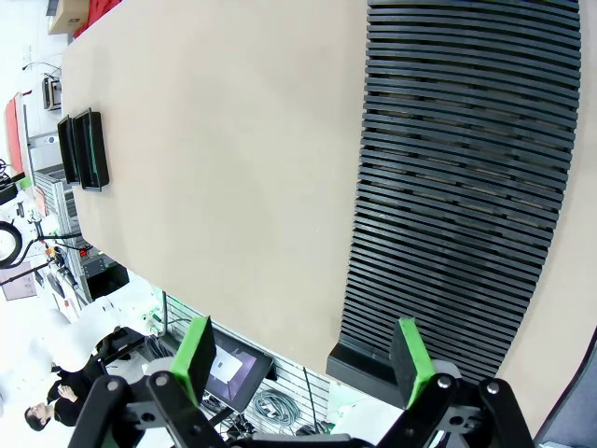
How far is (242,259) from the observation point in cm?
46.5

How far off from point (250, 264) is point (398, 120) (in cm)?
28.5

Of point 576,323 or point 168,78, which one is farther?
point 168,78

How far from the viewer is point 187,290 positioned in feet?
1.935

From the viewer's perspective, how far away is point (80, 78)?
0.643 meters

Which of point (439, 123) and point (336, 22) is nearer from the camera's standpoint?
point (439, 123)

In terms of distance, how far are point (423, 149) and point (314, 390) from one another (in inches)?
23.48

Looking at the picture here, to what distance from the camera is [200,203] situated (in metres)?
0.483

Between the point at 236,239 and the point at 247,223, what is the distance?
1.45 inches

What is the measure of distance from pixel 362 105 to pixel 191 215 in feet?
1.057

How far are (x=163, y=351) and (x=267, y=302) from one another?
2.631ft

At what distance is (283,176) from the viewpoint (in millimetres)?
377

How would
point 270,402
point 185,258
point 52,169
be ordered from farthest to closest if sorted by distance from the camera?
1. point 52,169
2. point 270,402
3. point 185,258

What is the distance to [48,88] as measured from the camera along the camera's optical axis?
7.628 ft

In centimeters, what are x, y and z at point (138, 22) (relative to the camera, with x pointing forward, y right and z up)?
(45.0, -27.7, 36.4)

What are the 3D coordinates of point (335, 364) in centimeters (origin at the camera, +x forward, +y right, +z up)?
(35.5, 4.1, -14.8)

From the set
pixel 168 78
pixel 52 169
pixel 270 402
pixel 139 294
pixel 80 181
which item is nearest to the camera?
pixel 168 78

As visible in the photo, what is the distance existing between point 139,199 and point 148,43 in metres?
0.294

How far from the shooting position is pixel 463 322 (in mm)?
276

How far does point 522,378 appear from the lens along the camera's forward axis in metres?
0.266

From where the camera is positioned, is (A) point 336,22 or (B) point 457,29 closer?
(B) point 457,29

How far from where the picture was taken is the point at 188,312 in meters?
0.900

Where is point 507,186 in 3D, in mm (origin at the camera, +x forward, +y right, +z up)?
(222, 162, 36)
